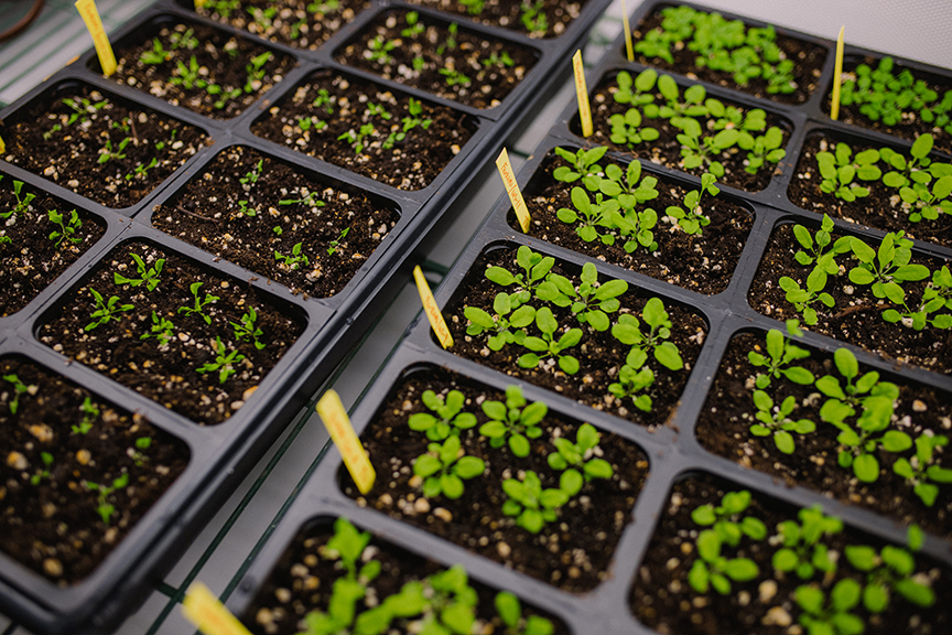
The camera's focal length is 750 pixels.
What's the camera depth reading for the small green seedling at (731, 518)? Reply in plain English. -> That's 31.5 cm.
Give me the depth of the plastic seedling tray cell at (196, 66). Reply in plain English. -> The camera is 51.1 cm from the plastic seedling tray cell at (196, 66).
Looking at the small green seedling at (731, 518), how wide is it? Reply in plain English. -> The small green seedling at (731, 518): about 3.0 cm.
